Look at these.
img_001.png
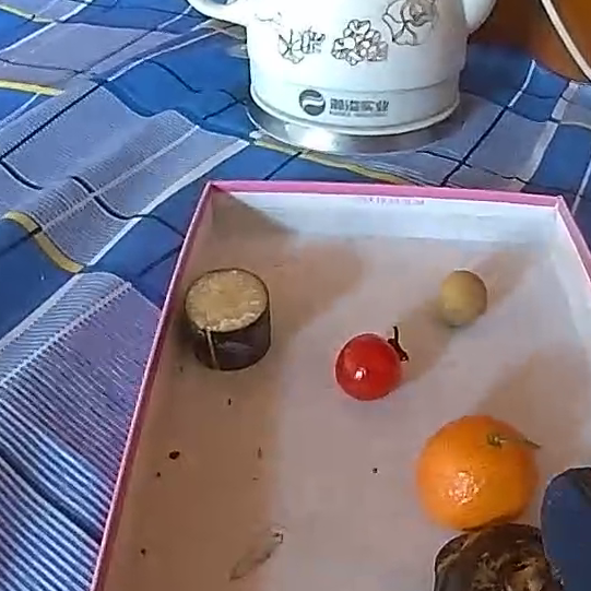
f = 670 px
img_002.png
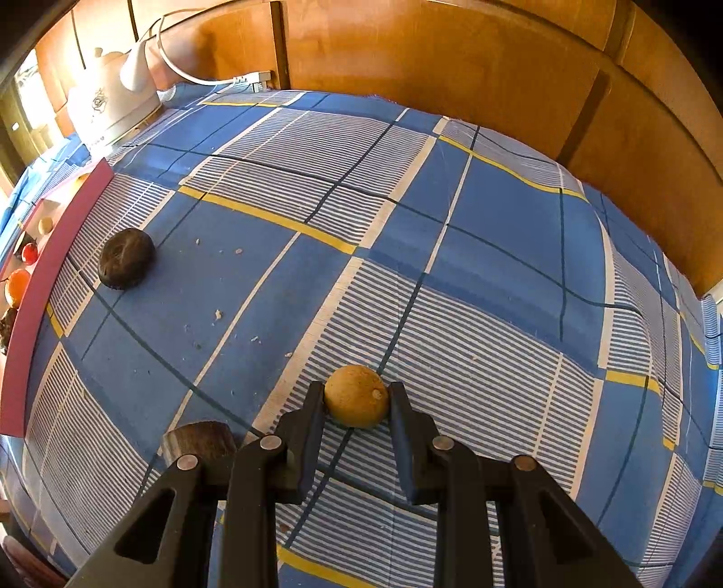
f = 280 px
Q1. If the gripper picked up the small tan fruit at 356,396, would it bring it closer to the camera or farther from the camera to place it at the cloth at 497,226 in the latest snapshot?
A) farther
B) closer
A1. A)

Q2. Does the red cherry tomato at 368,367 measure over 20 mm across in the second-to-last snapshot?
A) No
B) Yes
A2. B)

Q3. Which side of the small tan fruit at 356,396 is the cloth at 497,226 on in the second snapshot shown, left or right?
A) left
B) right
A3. B)

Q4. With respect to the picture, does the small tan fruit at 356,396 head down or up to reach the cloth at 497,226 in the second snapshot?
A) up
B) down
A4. A)

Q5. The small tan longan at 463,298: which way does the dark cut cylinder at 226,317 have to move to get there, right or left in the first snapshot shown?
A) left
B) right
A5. B)

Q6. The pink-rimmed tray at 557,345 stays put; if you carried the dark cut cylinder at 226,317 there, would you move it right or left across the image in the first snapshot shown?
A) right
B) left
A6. A)

